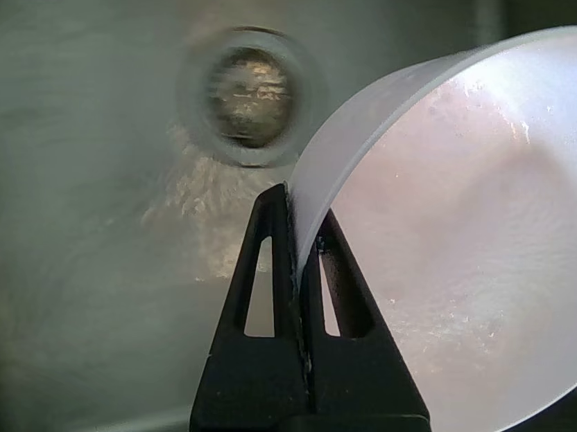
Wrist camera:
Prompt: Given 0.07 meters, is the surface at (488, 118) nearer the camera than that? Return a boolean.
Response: false

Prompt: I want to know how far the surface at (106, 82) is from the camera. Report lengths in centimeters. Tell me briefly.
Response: In this image, the depth of the surface at (106, 82) is roughly 34.8 centimeters.

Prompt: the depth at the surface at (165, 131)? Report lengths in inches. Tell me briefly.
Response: The surface at (165, 131) has a depth from the camera of 14.4 inches.

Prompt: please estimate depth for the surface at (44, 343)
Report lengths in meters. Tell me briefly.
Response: The surface at (44, 343) has a depth from the camera of 0.342 meters.

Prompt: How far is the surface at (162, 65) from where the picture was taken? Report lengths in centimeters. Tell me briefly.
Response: The surface at (162, 65) has a depth from the camera of 36.2 centimeters.

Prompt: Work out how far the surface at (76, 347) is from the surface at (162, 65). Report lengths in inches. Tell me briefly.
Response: Between the surface at (76, 347) and the surface at (162, 65), the distance is 9.5 inches.

